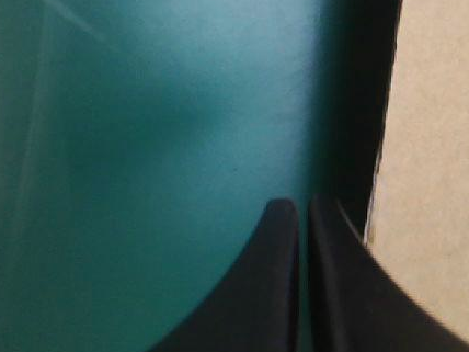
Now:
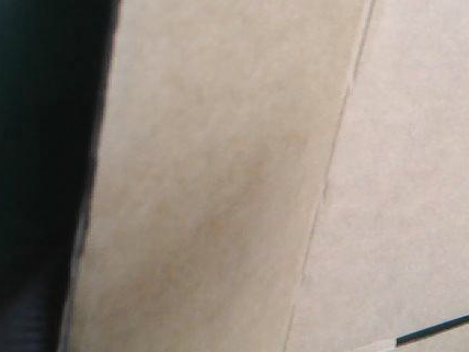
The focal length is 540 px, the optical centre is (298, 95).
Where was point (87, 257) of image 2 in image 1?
moved
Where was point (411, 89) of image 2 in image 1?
out of view
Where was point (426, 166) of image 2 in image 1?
out of view
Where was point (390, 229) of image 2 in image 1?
out of view
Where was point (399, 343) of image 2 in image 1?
out of view
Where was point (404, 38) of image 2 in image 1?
out of view
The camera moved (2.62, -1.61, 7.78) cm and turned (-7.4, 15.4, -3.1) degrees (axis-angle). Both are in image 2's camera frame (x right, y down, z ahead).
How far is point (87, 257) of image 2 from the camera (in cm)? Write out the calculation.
In image 1: it moved, so can't triangulate
Depth by eye ≈ 10.0 cm
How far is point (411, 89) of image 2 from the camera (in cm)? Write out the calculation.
In image 1: out of view, so can't triangulate
Depth by eye ≈ 18.5 cm
